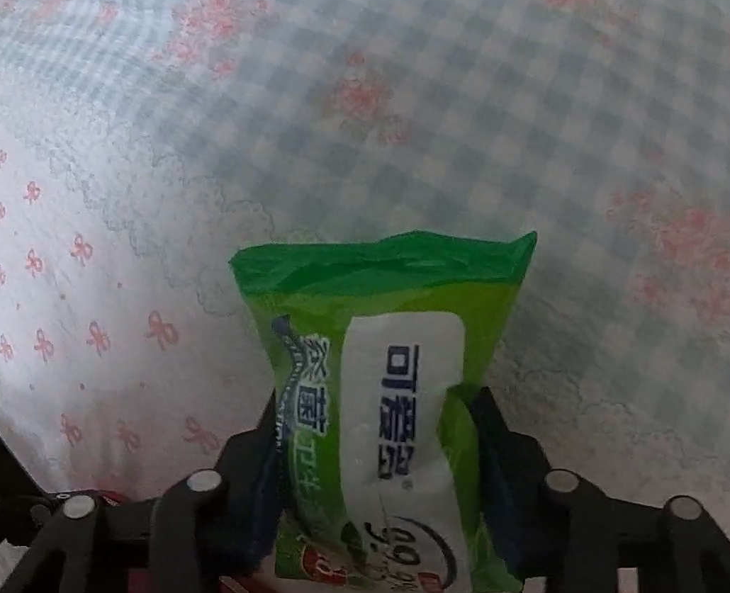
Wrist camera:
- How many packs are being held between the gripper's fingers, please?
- Just one.
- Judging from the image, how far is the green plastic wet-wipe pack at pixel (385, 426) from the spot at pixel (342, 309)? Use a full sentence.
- The Euclidean distance from the green plastic wet-wipe pack at pixel (385, 426) to the spot at pixel (342, 309) measures 2.6 centimeters.
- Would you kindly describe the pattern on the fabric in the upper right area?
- It has a pale blue-grey and white checked pattern with pink flower clusters.
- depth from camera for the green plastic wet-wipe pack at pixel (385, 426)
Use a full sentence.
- The photo places the green plastic wet-wipe pack at pixel (385, 426) at a depth of 8.6 centimeters.
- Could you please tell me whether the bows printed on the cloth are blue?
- No, they are pinkish red.
